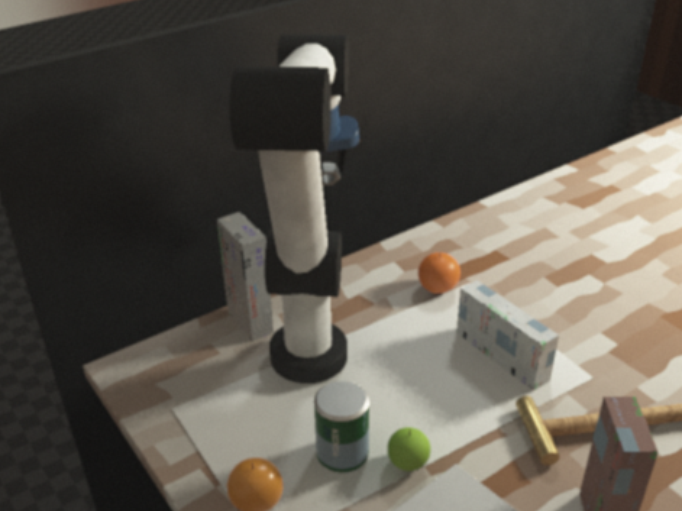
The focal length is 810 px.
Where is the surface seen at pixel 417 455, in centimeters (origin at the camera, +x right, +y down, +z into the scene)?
(10.3, 26.7, 108.1)

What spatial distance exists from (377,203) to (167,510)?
0.888 m

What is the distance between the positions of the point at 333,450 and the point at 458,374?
280 mm

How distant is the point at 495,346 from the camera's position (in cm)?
127.5

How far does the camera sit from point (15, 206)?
134.7 cm

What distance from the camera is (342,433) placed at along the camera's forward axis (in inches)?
41.75

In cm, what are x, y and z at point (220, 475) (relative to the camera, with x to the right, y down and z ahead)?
(-16.6, 30.4, 110.9)

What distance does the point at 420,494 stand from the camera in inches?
38.49

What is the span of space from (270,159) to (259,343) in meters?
0.459

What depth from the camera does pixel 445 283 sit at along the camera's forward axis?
4.597 feet

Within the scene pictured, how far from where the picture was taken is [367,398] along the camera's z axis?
3.528 feet

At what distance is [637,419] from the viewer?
37.25 inches

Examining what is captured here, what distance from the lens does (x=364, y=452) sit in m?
1.103

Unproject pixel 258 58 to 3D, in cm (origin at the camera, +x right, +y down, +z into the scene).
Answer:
(-15.1, -35.9, 149.3)

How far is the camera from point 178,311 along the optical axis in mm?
1660
